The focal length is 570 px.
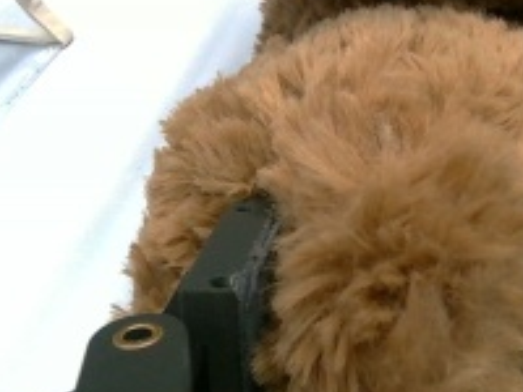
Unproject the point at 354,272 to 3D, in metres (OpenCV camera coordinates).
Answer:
(0.013, 0.011, 0.077)

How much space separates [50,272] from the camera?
232mm

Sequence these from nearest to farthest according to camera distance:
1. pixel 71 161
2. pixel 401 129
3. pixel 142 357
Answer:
pixel 142 357 < pixel 401 129 < pixel 71 161

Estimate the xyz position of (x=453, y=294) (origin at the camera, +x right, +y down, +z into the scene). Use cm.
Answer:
(2.6, 1.3, 7.4)

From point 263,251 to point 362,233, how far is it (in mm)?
14

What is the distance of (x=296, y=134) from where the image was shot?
95mm

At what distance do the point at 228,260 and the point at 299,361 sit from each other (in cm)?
1.6

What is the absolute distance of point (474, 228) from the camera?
76mm

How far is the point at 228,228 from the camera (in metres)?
0.087

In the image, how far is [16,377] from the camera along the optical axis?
206 mm

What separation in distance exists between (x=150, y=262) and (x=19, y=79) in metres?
0.244

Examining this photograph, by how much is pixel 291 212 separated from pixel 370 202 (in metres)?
0.013

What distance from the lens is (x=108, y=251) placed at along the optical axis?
0.772 ft

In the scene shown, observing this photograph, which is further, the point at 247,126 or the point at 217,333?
the point at 247,126

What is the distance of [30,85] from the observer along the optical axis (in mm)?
310

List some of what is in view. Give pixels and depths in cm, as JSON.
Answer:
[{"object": "bear", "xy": [416, 105], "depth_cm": 9.1}]

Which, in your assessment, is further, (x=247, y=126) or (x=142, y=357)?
(x=247, y=126)

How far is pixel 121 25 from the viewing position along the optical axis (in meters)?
0.338
